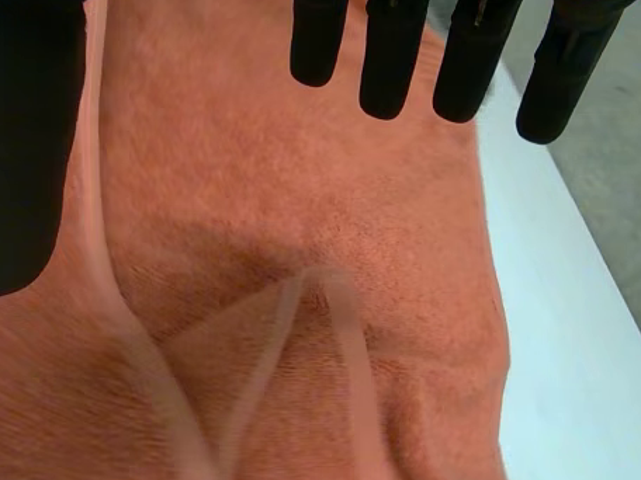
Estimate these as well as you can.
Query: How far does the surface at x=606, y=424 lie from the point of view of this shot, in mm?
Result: About 416 mm from the camera.
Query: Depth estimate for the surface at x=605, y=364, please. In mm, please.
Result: Somewhere near 472 mm.
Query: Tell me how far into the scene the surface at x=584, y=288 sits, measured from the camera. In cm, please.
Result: The camera is 52.9 cm from the surface at x=584, y=288.
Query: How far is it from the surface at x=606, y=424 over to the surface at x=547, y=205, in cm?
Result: approx 24.2 cm
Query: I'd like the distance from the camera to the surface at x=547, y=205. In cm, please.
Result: The camera is 58.2 cm from the surface at x=547, y=205.
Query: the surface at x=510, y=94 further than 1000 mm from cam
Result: No
